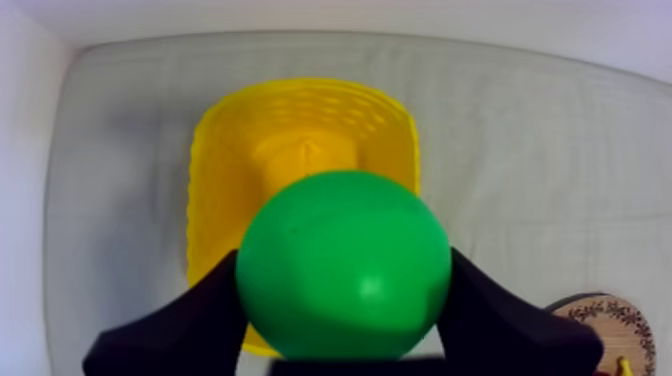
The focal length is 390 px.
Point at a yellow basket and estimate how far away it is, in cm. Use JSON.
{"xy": [295, 128], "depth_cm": 39.8}
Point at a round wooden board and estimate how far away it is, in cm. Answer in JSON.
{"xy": [598, 310], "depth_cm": 39.3}
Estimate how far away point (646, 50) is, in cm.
36.7
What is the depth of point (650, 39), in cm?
34.1
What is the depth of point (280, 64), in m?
0.420
